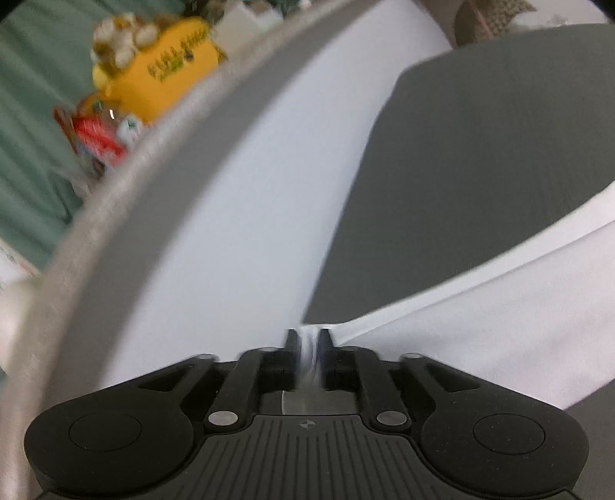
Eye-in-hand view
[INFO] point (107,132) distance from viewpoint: 497 mm
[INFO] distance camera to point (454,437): 47 mm
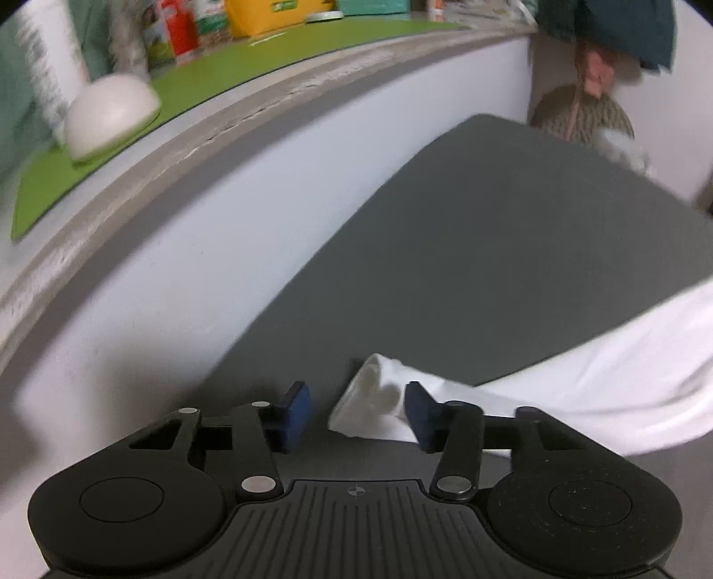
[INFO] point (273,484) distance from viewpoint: 60 mm
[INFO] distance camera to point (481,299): 212 mm
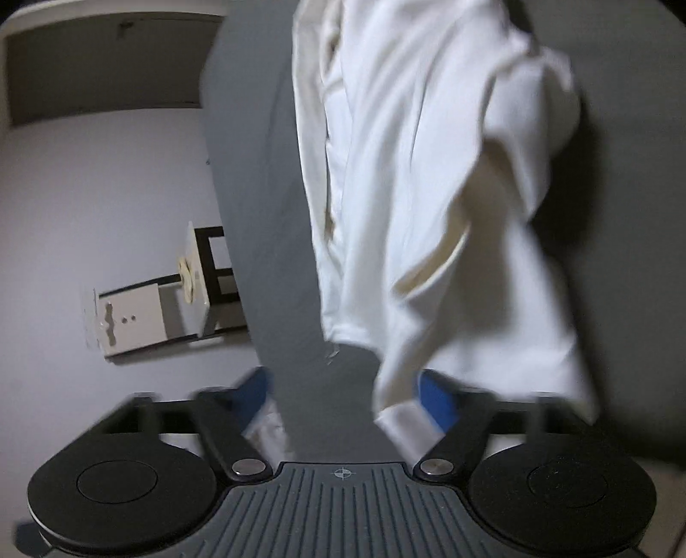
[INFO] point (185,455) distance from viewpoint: 60 mm
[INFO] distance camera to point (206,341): 1583 mm
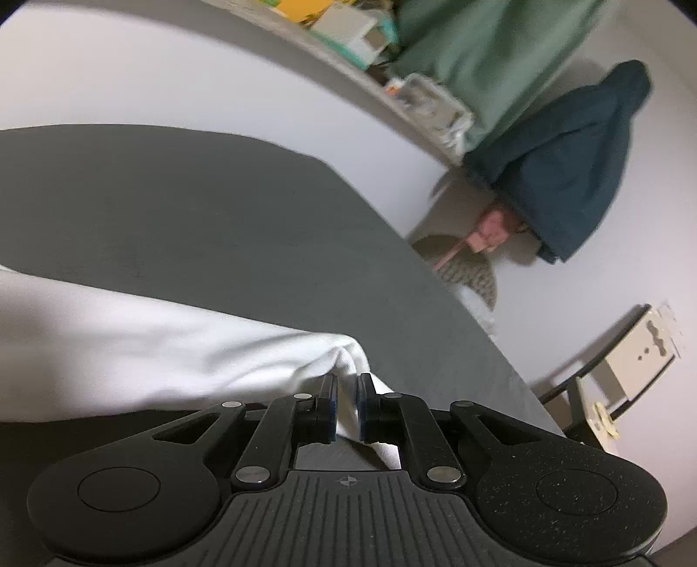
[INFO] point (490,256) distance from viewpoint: 1411 mm
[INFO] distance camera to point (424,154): 748 mm
